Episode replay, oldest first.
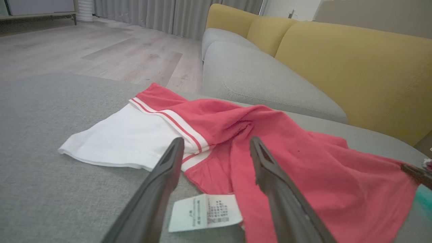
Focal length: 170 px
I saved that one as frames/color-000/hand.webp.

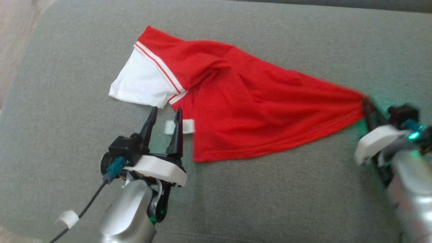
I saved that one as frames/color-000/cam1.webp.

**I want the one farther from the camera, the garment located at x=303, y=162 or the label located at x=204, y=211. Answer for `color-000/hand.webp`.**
the garment

